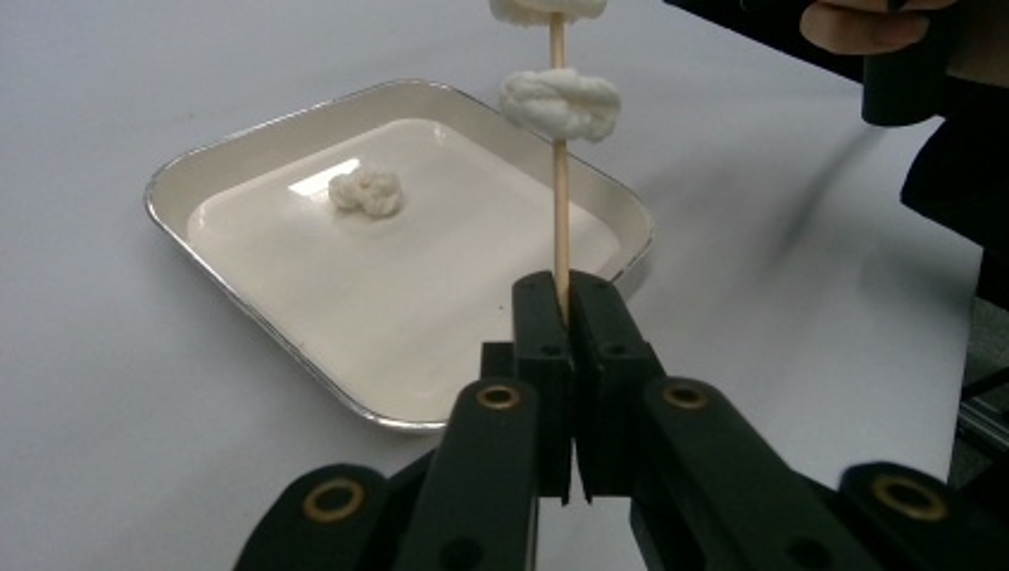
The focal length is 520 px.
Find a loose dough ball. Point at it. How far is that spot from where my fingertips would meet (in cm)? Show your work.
Where the fingertips would meet: pixel (548, 319), depth ≈ 11.4 cm
Loose dough ball: pixel (370, 193), depth ≈ 20.4 cm
Forward = object depth - fingertip depth = 20.4 - 11.4 = 9.0 cm
Right of the fingertips ≈ -6.3 cm
Down from the fingertips ≈ -4.4 cm
Total distance = √(forward² + right² + down²) = √(9.0² + (-6.3)² + (-4.4)²) = 11.8 cm
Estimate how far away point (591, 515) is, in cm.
14.6
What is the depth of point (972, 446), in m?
0.925
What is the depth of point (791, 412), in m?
0.183
